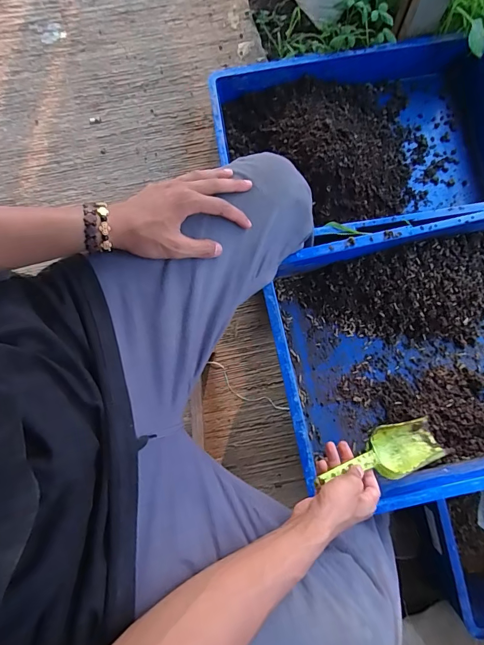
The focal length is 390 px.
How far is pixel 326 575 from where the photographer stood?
0.46 meters

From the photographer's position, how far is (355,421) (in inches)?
29.89

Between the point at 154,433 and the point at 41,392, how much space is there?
4.60 inches

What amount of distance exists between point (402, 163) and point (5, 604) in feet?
3.60

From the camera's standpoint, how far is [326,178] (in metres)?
0.89

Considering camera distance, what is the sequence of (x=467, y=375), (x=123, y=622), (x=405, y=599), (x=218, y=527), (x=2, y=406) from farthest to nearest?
(x=405, y=599)
(x=467, y=375)
(x=218, y=527)
(x=123, y=622)
(x=2, y=406)

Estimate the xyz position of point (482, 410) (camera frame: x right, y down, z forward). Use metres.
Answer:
(0.458, 0.164, 0.722)

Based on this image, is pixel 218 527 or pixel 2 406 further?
pixel 218 527

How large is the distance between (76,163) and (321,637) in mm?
1136

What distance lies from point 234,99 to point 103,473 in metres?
0.98

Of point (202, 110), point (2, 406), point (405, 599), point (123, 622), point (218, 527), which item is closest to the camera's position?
point (2, 406)

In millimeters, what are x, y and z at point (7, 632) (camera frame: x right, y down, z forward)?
(-174, 229, 311)

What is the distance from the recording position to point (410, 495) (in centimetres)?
63.1

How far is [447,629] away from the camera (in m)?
0.80

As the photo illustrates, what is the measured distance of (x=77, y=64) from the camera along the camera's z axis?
43.37 inches

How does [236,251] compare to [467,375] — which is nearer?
[236,251]

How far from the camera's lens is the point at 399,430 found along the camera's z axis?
616mm

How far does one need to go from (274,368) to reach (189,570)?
59.2cm

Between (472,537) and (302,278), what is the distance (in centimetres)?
69.2

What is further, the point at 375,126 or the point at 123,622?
the point at 375,126

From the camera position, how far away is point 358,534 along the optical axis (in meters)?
0.61

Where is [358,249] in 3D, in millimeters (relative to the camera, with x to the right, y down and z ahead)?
(215, -137, 691)

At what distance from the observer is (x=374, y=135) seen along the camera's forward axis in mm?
953
